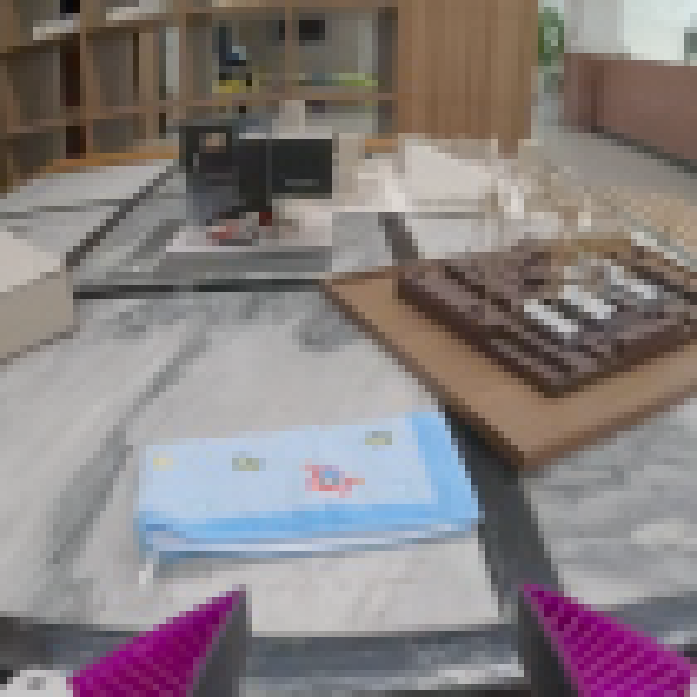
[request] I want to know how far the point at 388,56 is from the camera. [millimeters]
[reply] 2995 millimeters
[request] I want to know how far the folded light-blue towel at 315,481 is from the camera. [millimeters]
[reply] 441 millimeters
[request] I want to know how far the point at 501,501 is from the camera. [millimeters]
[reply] 438 millimeters
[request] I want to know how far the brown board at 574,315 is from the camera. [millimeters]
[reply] 646 millimeters
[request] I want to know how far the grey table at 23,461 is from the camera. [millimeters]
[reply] 474 millimeters
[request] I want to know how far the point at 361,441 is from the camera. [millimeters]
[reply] 484 millimeters
